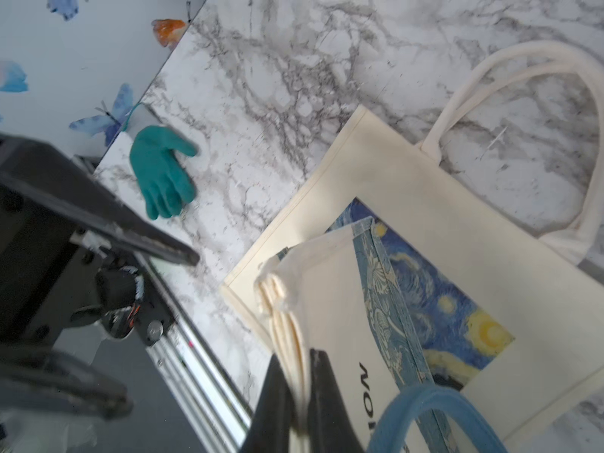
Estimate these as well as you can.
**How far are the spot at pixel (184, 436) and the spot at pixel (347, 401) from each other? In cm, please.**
41.5 centimeters

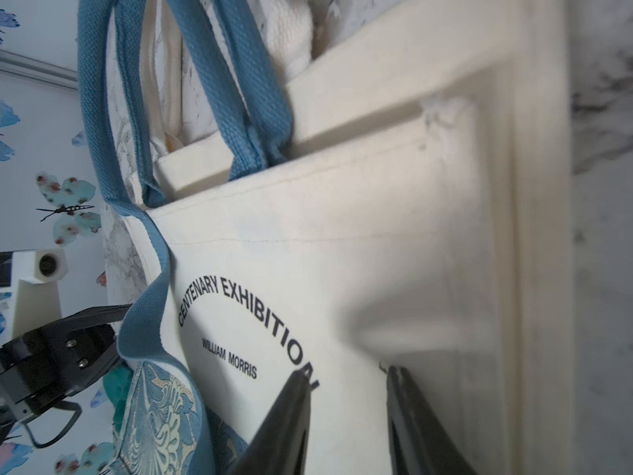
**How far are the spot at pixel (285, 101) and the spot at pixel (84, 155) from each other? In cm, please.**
79.0 centimeters

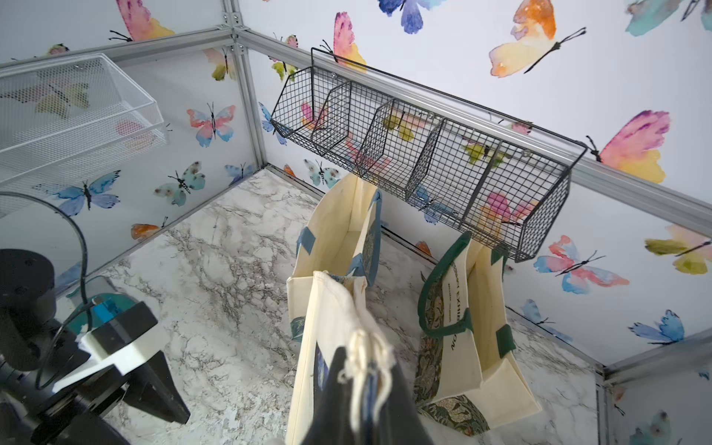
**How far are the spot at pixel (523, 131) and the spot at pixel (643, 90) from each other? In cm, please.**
14.2 centimeters

